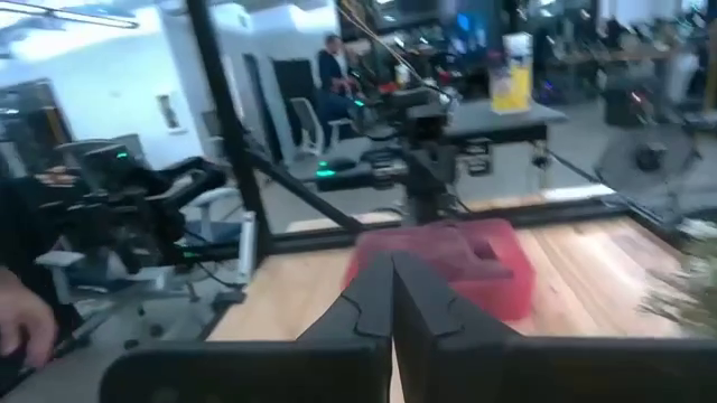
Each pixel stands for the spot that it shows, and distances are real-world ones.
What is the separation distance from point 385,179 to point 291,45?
4.725 meters

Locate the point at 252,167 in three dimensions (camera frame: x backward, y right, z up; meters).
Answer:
(-0.747, -0.212, 0.076)

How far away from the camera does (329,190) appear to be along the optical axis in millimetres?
1164

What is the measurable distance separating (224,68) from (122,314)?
2.299 metres

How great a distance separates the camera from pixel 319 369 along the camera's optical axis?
35mm

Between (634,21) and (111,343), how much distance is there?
19.309 feet

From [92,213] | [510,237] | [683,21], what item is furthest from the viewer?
[683,21]

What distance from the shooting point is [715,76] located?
383.8 cm

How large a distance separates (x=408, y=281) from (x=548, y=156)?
1445 mm

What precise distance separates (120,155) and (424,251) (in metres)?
0.641

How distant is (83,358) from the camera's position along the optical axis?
6.488 feet

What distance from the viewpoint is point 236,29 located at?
15.284ft

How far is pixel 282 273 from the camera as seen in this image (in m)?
0.722

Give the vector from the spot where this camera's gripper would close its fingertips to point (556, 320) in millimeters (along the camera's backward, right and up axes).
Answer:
(-352, 246, -131)

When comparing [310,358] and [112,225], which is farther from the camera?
[112,225]

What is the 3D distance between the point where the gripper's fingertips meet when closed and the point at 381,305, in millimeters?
40

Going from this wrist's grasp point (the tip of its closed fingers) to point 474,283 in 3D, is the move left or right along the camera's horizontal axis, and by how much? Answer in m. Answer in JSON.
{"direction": "right", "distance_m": 0.139}

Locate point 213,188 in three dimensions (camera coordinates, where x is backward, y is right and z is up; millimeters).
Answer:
(-1011, -396, 43)

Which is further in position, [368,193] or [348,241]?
[368,193]

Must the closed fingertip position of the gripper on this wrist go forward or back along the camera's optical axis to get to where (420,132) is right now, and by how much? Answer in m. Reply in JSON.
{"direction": "forward", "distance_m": 0.450}

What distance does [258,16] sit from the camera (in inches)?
182.37

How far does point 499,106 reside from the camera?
1.104m

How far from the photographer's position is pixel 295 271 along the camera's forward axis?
71.7cm

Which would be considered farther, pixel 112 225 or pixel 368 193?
pixel 368 193

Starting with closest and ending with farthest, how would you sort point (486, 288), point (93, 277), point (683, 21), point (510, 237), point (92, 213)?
point (486, 288), point (510, 237), point (92, 213), point (93, 277), point (683, 21)

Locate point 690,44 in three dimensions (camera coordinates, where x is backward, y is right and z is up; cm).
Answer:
(-398.5, 369.9, 176.7)

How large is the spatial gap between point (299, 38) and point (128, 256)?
4608 mm
